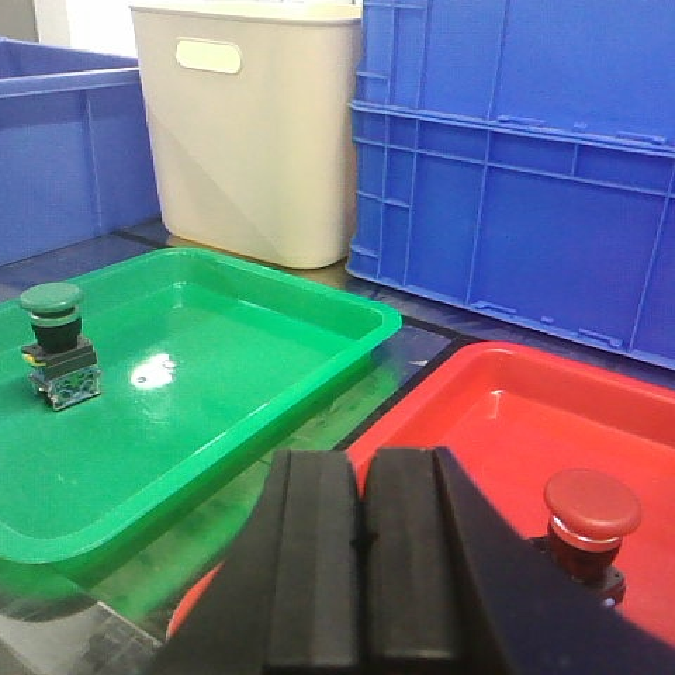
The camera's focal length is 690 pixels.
Query: Poking the red button near (595, 509) so it moves away from the image's vertical centre line: left or right side?
Result: left
Query: If you read the photo like a line of Hebrew text, does the blue crate near (658, 256) come after or before the middle?
Result: before
